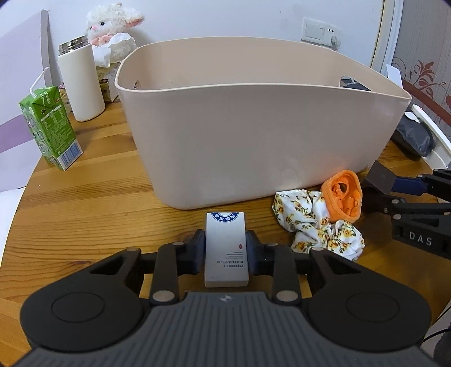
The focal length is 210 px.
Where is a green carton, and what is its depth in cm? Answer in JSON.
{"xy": [64, 152], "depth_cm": 21.4}
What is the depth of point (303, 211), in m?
0.161
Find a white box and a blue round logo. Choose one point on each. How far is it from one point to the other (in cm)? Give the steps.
White box: at (226, 255), depth ≈ 13.6 cm
Blue round logo: at (221, 217), depth ≈ 16.1 cm
Difference in the image plane ≈ 2.3 cm
Depth difference = 16.1 − 13.6 = 2.5 cm
Distance = √(difference in the image plane² + depth difference²) = √(2.3² + 2.5²) = 3.4 cm
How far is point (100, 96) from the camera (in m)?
0.314
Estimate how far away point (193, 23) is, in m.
0.463
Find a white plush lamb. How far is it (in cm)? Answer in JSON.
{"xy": [108, 23], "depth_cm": 32.3}
